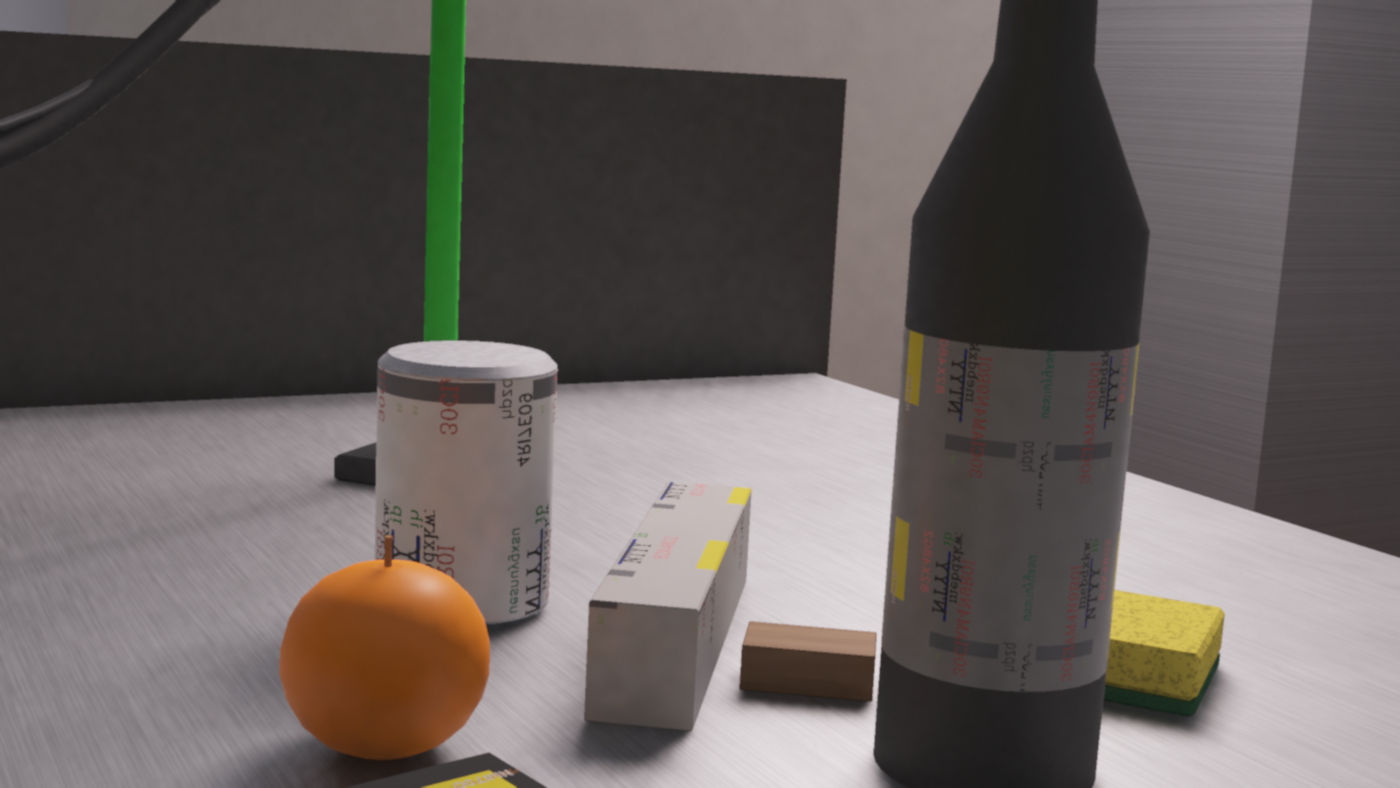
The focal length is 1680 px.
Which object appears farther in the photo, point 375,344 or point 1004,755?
point 375,344

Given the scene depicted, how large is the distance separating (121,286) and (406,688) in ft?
2.141

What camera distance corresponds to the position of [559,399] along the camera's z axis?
1200mm

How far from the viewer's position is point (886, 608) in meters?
0.566

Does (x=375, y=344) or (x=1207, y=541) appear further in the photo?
(x=375, y=344)

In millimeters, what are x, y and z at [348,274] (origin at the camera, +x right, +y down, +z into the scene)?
(-243, -83, 1165)

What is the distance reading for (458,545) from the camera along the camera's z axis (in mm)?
678

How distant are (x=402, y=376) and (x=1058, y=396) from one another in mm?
277

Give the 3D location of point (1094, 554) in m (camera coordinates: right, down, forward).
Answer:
(0.126, 0.051, 0.537)

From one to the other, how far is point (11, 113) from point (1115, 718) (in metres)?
0.773

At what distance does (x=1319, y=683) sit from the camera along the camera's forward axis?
0.680 metres

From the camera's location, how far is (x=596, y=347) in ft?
4.162

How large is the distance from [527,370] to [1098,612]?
0.832 ft

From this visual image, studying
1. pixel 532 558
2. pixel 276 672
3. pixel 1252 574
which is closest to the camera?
pixel 276 672

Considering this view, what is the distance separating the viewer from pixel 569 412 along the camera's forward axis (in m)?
1.155

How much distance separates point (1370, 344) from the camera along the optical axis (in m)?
2.299

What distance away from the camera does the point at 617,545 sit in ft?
2.721
